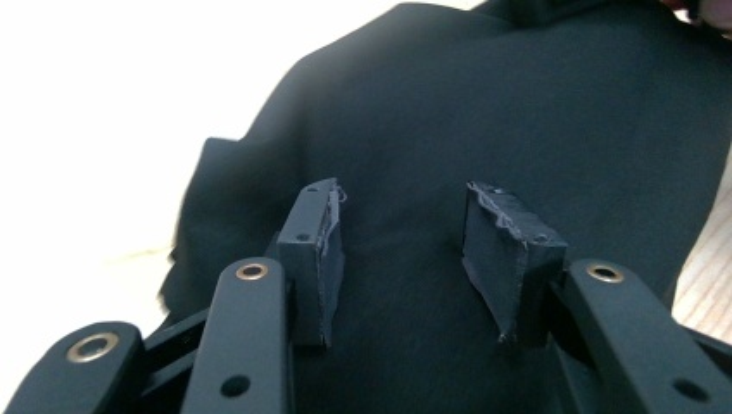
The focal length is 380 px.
| nearest pick (the point at 171,395, the point at 587,94) | The point at 171,395. |
| the point at 111,314 depth estimate | 13 cm. |
| viewer distance to the point at 75,190 | 16 cm. |
| lens-to-point at 473,363 distance | 12 cm. |
